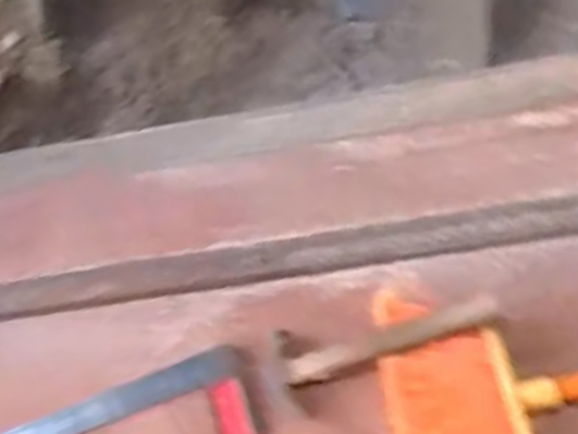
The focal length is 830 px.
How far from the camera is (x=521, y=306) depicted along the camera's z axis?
915 millimetres

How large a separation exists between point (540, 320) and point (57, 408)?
560 millimetres

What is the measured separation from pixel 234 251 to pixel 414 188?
0.238 meters

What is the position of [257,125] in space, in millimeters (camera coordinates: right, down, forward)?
(-48, -139, 1272)

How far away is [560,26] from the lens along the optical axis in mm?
2318

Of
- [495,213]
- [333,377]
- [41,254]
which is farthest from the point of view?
[41,254]

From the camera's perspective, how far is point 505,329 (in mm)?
898

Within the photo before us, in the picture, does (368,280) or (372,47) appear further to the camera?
(372,47)

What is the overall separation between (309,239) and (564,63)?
488 millimetres

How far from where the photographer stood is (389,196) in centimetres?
103.5

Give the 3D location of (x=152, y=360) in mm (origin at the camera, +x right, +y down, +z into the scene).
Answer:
(-161, 169, 991)

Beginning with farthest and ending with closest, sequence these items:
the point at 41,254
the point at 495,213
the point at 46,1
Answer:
the point at 46,1 → the point at 41,254 → the point at 495,213

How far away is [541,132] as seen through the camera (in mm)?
1089

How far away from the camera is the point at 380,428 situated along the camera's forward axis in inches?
33.56

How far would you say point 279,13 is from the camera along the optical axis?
2.561m

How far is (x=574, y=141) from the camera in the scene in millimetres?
1053

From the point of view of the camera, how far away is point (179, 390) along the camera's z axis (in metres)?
0.964

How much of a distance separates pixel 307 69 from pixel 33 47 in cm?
84.6

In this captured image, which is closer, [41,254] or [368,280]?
[368,280]

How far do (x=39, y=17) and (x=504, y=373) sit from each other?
2.065 metres

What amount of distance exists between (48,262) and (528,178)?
65.1cm

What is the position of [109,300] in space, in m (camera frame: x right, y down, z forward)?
(-0.224, 0.104, 1.049)

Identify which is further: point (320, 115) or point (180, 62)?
point (180, 62)
